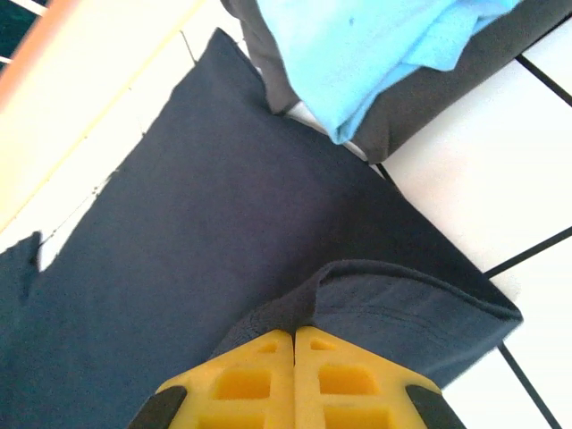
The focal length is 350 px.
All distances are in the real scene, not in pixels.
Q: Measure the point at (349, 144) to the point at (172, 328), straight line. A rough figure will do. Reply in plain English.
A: Just about 21 centimetres.
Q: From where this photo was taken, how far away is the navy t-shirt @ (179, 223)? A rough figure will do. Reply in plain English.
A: The camera is 34 centimetres from the navy t-shirt @ (179, 223).
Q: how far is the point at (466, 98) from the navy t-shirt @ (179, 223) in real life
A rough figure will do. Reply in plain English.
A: I get 26 centimetres.
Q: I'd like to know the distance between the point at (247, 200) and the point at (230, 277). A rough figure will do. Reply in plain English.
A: Looks like 6 centimetres.
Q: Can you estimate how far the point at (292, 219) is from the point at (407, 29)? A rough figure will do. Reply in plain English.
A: The distance is about 14 centimetres.
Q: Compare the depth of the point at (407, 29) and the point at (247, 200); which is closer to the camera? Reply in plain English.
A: The point at (407, 29), it seems.
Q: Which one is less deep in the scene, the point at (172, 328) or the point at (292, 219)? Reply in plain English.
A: the point at (292, 219)
